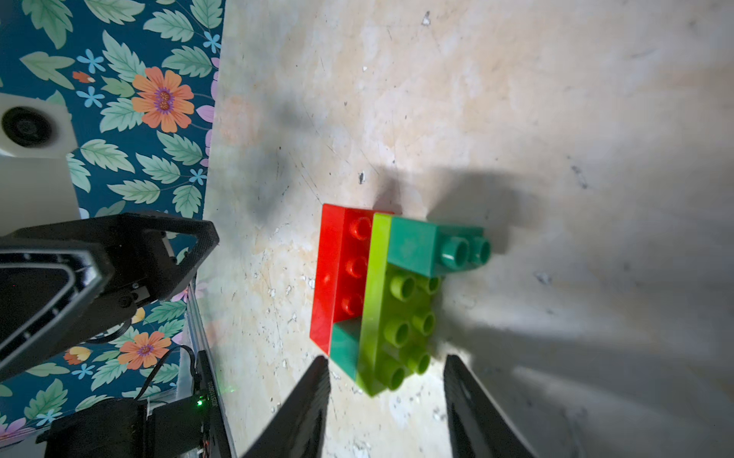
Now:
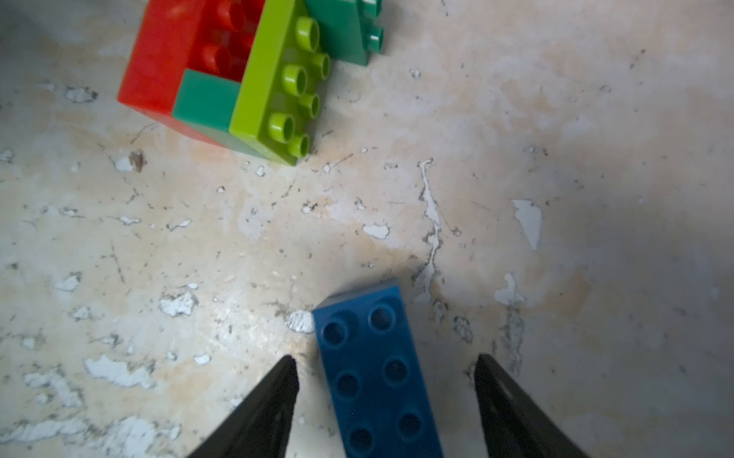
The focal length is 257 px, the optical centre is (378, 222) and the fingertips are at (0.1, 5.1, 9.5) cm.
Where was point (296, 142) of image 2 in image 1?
[414, 366]
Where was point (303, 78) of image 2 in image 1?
[405, 328]
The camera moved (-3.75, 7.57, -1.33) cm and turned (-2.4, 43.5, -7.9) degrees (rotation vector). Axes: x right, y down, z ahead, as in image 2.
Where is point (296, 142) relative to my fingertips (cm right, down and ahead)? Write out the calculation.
Match in image 1: (414, 366)
Lens distortion: small
Corrected for the turn = (414, 366) rotated by (2.4, -43.5, 7.9) degrees = (170, 374)
Parallax in y = 374 − 142 = 232 px
Pixels from centre = 374 − 222 = 152 px
Depth = (focal length × move down − pixels from centre × move ahead) / parallax = (257 × 7.57 − 152 × (-1.33)) / 232 = (1945.49 − (-202.16)) / 232 = 2147.65 / 232 = 9.3 cm
Right of the camera ≈ -3.0 cm
Down from the camera ≈ -2.7 cm
Offset = (right, down, depth) − fingertips = (-3.0, -2.7, 9.3) − (0.1, 5.1, 9.5) = (-3.1, -7.8, -0.2) cm
Is that point where the fingertips would close? no
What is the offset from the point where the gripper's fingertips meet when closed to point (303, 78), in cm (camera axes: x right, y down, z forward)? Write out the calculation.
Match in image 1: (405, 328)
Lens distortion: small
Corrected for the turn = (405, 328) rotated by (2.4, -43.5, 7.9) degrees = (162, 330)
Parallax in y = 330 − 78 = 252 px
Pixels from centre = 330 − 222 = 108 px
Depth = (focal length × move down − pixels from centre × move ahead) / parallax = (257 × 7.57 − 108 × (-1.33)) / 252 = (1945.49 − (-143.64)) / 252 = 2089.13 / 252 = 8.3 cm
Right of the camera ≈ -2.4 cm
Down from the camera ≈ -4.3 cm
Offset = (right, down, depth) − fingertips = (-2.4, -4.3, 8.3) − (0.1, 5.1, 9.5) = (-2.5, -9.4, -1.2) cm
Is that point where the fingertips would close? no
